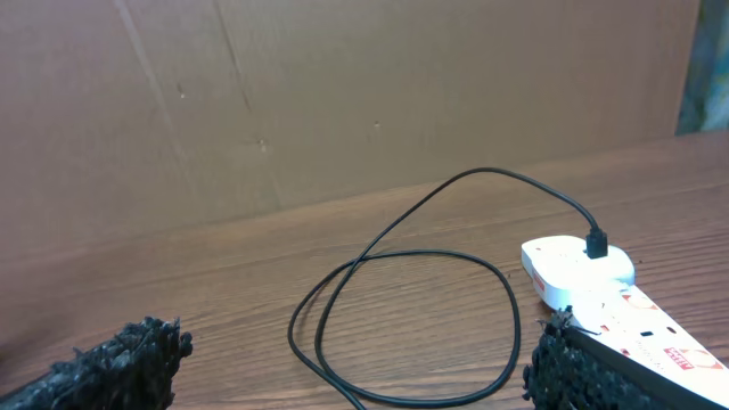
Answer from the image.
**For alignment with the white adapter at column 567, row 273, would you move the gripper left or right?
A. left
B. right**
B

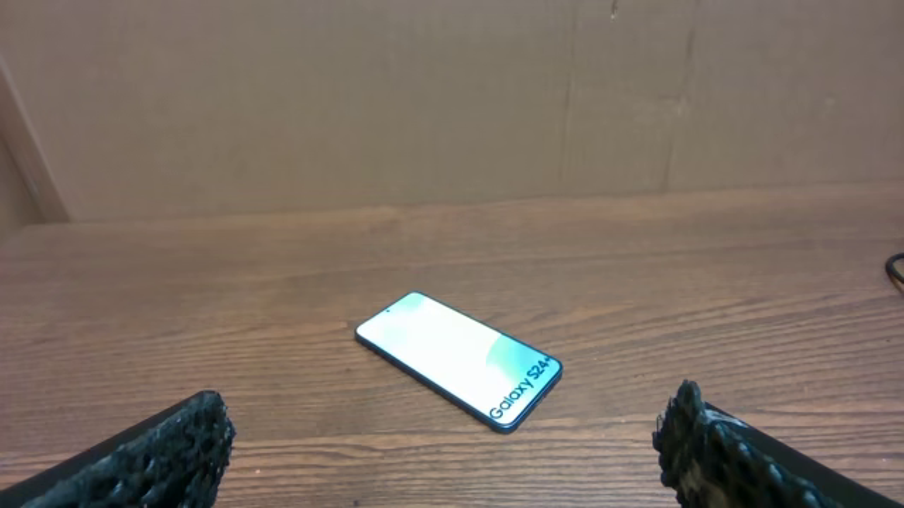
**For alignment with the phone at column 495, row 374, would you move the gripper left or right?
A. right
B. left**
A

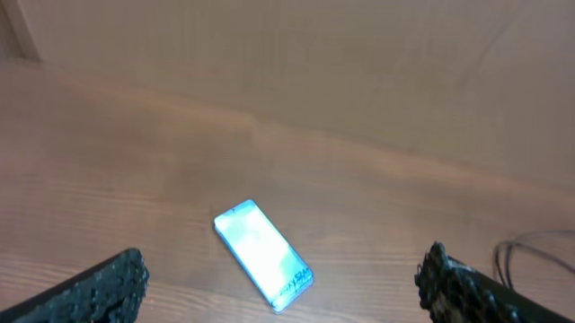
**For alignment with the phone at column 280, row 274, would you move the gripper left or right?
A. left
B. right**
A

